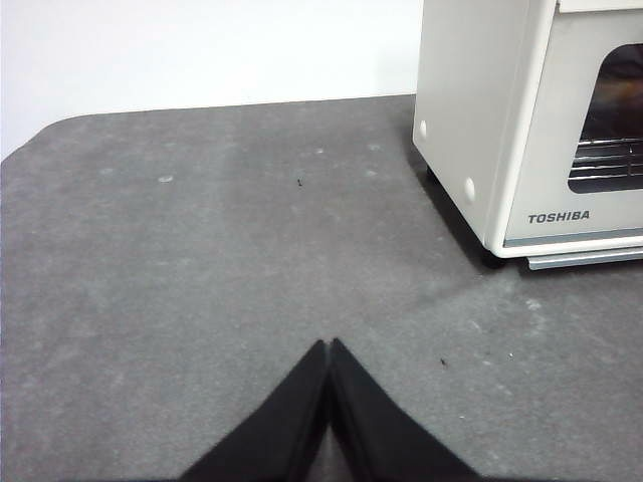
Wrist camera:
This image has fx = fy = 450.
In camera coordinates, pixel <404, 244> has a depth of 37.2 centimeters.
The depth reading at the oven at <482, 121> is 30.1 centimeters.
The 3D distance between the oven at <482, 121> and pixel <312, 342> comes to 18.2 centimeters.
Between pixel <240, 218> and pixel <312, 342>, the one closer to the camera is pixel <312, 342>.
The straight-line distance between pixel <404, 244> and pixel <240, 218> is 14.9 centimeters.
